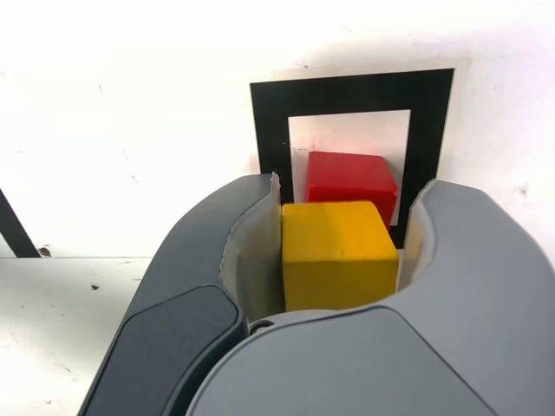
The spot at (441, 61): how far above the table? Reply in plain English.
Its height is 0.000 metres.
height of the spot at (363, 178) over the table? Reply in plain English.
It's 0.028 metres up.
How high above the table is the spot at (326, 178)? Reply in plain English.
Its height is 0.031 metres.
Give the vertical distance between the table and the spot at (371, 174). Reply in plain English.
It's 0.024 metres up.
